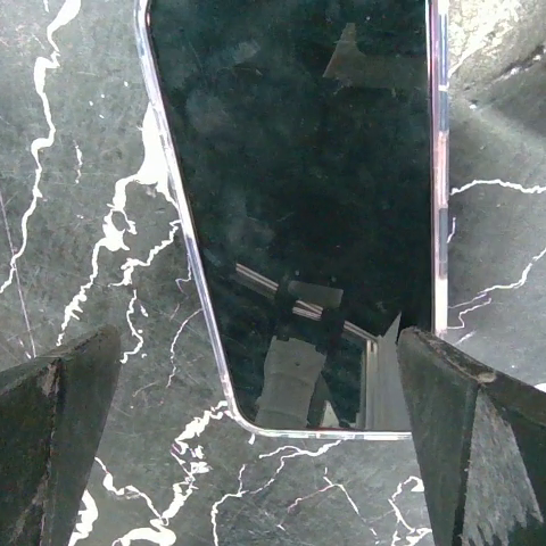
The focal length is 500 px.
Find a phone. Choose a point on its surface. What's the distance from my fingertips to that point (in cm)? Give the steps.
Where the fingertips would meet: pixel (256, 336), depth: about 14.9 cm
Phone: pixel (297, 84), depth: about 12.9 cm
Ahead = object depth - fingertip depth = 12.9 - 14.9 = -2.0 cm
Right of the fingertips: about 1.2 cm
Down from the fingertips: about -6.8 cm
Total distance = sqrt(ahead^2 + right^2 + down^2) = sqrt((-2.0)^2 + 1.2^2 + (-6.8)^2) = 7.2 cm
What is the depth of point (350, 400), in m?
0.177
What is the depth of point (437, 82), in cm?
12.5
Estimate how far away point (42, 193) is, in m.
0.164
